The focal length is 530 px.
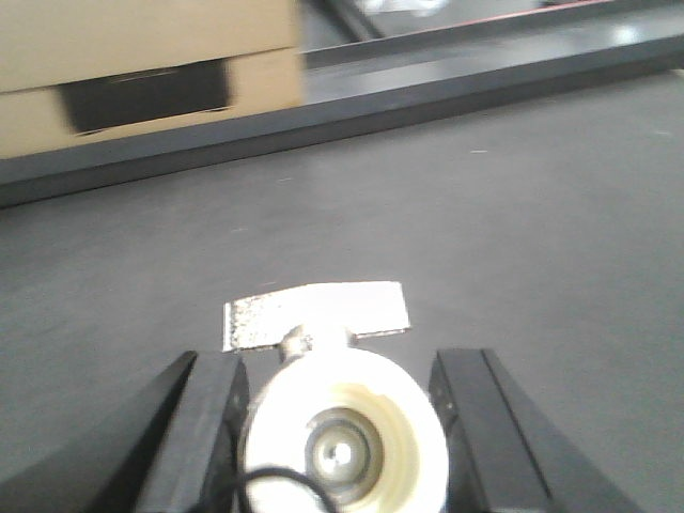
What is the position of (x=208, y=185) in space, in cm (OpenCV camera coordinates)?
(-19.2, -7.6, 84.0)

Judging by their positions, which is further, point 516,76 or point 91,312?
point 516,76

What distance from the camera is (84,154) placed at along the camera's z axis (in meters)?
0.774

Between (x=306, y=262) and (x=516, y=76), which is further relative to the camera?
(x=516, y=76)

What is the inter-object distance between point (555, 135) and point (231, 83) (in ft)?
1.737

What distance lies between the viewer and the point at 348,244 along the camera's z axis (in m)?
0.714

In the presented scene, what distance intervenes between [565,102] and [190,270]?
2.291 feet

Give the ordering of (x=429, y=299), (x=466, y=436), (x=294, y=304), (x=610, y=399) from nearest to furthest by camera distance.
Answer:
(x=466, y=436) → (x=294, y=304) → (x=610, y=399) → (x=429, y=299)

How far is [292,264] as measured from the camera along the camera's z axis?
69.0 cm

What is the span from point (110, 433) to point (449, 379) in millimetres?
61

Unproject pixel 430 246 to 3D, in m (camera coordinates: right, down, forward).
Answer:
(0.134, 0.018, 0.702)

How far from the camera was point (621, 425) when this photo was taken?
501 millimetres

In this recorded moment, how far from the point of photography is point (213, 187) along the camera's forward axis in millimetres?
834

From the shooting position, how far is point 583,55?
0.891 metres

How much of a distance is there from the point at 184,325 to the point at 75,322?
0.437ft

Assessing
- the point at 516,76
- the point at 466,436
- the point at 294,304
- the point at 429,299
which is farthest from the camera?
the point at 516,76

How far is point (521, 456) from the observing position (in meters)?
0.081

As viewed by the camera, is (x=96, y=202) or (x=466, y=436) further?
(x=96, y=202)

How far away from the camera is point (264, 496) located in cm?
9.3

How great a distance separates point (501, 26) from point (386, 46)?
0.808ft

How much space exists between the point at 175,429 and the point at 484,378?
2.27 inches

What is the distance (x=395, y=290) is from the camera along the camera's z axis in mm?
170

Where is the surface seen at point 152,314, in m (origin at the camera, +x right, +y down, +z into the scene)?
(-0.216, 0.100, 0.647)
